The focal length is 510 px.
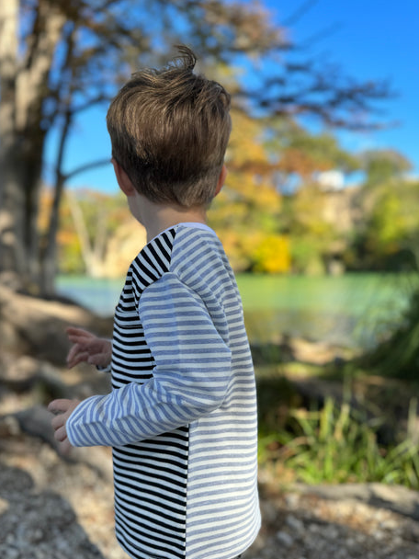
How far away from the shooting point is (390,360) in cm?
375

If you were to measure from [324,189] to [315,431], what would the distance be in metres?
12.7

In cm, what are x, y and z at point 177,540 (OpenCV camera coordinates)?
(-6, 47, 90)

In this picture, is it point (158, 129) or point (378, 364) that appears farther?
point (378, 364)

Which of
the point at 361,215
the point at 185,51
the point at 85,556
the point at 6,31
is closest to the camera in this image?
the point at 185,51

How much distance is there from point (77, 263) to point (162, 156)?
2669 cm

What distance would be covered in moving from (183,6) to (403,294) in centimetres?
510

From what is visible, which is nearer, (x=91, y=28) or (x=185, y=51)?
(x=185, y=51)

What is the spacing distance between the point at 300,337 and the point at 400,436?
4983 millimetres

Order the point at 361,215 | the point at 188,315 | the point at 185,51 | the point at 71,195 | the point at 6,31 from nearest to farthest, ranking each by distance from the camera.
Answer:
the point at 188,315 < the point at 185,51 < the point at 6,31 < the point at 71,195 < the point at 361,215

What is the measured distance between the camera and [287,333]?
8210mm

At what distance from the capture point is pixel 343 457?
2.85 m

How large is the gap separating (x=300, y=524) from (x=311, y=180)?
37.3 feet

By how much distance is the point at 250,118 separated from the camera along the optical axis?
7.54 meters

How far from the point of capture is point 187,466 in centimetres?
91

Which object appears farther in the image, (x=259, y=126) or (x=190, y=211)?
(x=259, y=126)

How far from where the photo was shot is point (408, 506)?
234 centimetres

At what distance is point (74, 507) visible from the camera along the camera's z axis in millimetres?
2194

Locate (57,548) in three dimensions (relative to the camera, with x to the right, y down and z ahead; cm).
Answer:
(-58, 103, 190)

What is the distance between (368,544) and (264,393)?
4.74 ft

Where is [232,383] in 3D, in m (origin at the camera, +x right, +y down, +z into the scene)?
(0.05, 0.20, 0.99)

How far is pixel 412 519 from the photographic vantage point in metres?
2.28

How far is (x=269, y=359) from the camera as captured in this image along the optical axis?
376 cm
